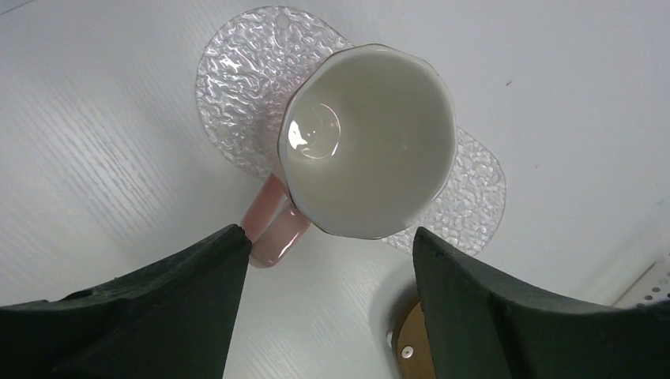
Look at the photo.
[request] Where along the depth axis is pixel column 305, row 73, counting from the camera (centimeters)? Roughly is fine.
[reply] 24
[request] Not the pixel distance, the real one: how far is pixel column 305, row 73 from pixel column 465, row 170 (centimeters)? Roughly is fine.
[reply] 17
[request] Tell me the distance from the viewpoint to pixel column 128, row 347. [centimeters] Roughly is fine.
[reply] 7
